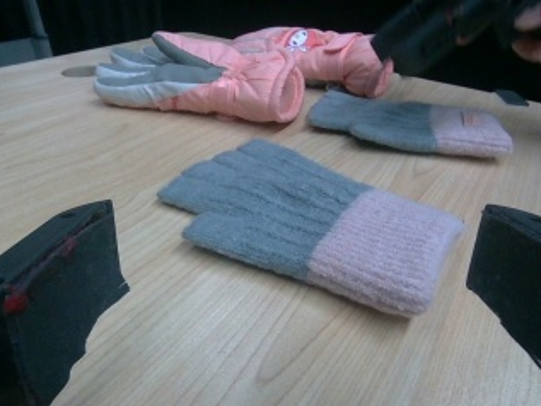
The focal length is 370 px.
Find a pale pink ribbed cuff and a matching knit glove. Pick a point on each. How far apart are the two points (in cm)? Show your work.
Pale pink ribbed cuff: pixel (381, 251), depth: about 16.5 cm
Matching knit glove: pixel (323, 229), depth: about 18.3 cm
Gap across the image: about 2.4 cm
Depth gap = 18.3 - 16.5 = 1.8 cm
Total distance = sqrt(gap across the image^2 + depth gap^2) = sqrt(2.4^2 + 1.8^2) = 3.0 cm
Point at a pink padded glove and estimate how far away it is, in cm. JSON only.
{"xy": [207, 81], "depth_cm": 31.6}
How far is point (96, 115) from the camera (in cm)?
32.9
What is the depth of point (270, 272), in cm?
17.9
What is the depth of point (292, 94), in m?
0.320
